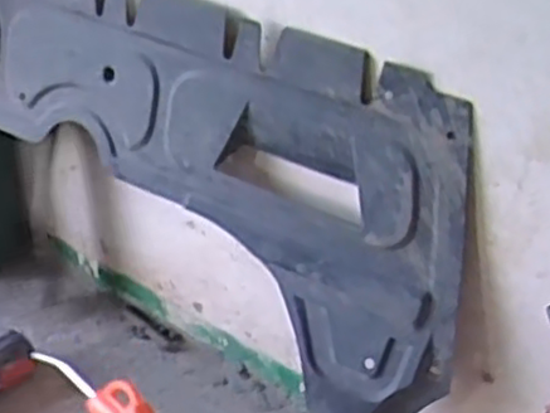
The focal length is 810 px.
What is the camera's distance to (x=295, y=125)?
33.03 inches

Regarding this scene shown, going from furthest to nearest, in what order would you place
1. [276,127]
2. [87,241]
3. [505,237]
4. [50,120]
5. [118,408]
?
[87,241], [50,120], [276,127], [505,237], [118,408]

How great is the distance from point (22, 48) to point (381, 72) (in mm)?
478

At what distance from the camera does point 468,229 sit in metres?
0.789

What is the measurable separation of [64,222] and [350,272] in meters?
0.523

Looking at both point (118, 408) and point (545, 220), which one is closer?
point (118, 408)

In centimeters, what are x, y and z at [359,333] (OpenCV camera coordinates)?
(8.7, 13.0, 83.0)

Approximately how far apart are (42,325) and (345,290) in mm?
522

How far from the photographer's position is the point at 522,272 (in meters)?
0.763

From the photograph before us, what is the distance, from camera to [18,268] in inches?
48.59

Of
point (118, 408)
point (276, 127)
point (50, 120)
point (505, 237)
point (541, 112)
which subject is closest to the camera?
point (118, 408)

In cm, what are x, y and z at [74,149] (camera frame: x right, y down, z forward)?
(-27.1, -7.7, 111.5)

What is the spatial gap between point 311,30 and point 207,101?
0.145m

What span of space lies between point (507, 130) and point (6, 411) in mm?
716

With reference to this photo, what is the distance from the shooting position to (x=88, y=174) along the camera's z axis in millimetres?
1126

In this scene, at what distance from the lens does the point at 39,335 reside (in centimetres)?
113.7

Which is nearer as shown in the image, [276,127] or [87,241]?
[276,127]

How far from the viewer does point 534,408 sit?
2.671 ft

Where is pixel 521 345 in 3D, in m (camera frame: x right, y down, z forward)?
(0.245, 0.138, 0.796)

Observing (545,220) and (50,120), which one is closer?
(545,220)

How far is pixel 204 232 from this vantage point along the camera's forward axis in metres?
1.030

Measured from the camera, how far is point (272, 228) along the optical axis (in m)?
0.861

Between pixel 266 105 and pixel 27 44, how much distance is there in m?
0.340
